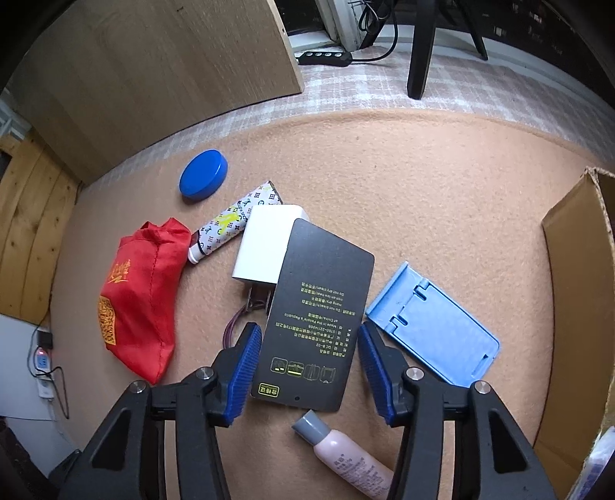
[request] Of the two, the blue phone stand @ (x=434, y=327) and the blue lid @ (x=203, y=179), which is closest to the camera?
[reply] the blue phone stand
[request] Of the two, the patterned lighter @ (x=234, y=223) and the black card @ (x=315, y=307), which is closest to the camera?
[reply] the black card
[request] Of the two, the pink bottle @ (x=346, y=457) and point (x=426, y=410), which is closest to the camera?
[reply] point (x=426, y=410)
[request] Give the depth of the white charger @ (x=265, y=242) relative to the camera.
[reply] 0.129 m
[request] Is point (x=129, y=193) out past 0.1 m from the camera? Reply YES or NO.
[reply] YES
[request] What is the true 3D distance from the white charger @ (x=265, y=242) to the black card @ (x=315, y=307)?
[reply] 0.045 m
